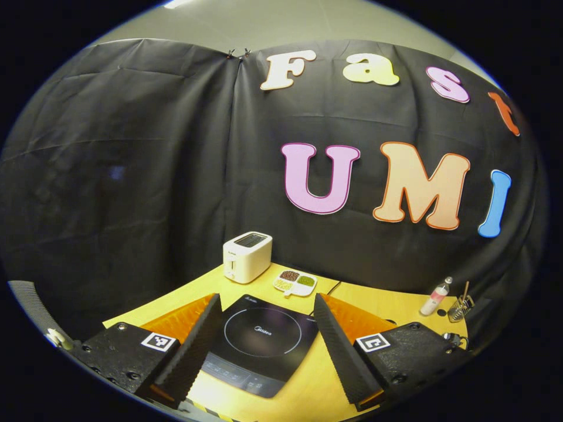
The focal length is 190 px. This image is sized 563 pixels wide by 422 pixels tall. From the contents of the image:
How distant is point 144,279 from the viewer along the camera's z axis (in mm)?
583

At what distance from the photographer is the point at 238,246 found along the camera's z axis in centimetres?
62.6

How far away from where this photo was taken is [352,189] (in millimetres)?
602

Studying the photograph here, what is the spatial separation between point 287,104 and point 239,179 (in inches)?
17.23

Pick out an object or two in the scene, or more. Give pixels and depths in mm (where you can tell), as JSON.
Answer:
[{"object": "yellow table", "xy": [397, 305], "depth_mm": 508}, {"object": "cooktop", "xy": [260, 340], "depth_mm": 336}, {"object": "white toaster", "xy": [247, 256], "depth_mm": 596}, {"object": "pink label", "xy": [436, 296]}, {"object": "clear glass", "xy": [460, 308]}, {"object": "small white divided dish", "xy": [295, 282], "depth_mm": 657}]

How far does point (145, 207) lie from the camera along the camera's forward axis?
57.4cm

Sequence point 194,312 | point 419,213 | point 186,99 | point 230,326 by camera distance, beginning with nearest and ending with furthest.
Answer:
point 194,312, point 230,326, point 419,213, point 186,99

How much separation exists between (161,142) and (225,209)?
1.520 feet

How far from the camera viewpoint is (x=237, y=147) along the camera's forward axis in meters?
0.80

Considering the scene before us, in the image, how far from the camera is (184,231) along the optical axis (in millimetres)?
738

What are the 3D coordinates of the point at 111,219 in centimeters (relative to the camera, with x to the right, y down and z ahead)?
(-60.7, 3.1, 46.5)

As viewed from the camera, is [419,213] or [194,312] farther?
[419,213]

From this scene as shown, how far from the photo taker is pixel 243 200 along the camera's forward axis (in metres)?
0.83

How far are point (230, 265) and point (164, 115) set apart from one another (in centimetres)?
72.8

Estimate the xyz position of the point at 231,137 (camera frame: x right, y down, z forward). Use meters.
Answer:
(-0.235, -0.402, 0.810)

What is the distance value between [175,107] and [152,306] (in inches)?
33.93

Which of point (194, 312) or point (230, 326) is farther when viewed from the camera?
point (230, 326)

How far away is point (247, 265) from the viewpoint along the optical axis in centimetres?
60.7
